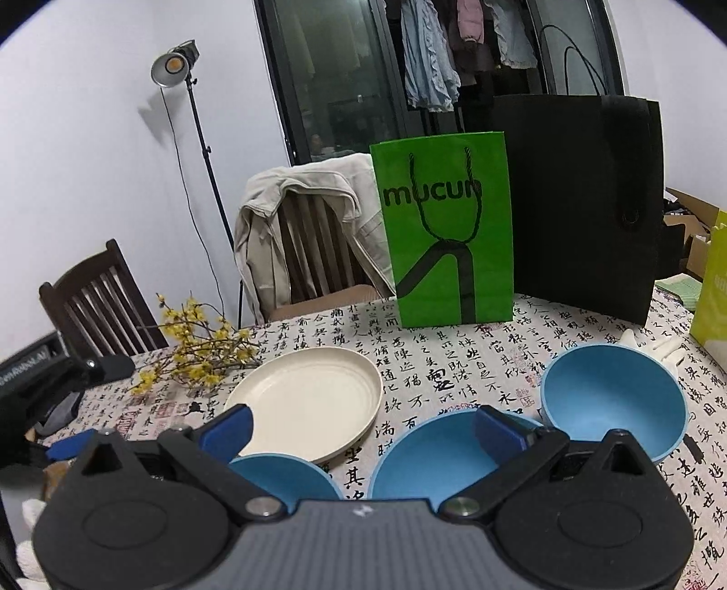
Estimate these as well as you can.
Relative to the camera, the black bag at pixel (586,204) sits at a depth of 38cm.
Measured in 3D, the distance from the black bag at pixel (586,204) to the green paper bag at pixel (448,232) is 22cm.
The picture puts the green paper bag at pixel (448,232) at a depth of 43cm.
